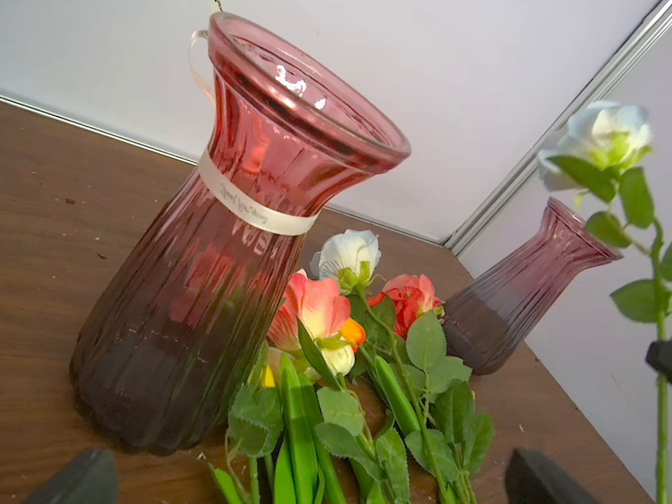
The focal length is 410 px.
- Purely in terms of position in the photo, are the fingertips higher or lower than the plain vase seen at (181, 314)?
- lower
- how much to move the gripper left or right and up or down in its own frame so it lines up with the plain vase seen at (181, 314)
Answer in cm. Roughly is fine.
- left by 6 centimeters / down by 4 centimeters
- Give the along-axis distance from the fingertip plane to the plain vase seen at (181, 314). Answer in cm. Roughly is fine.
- about 9 centimeters
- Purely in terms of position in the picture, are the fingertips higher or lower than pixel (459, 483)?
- higher
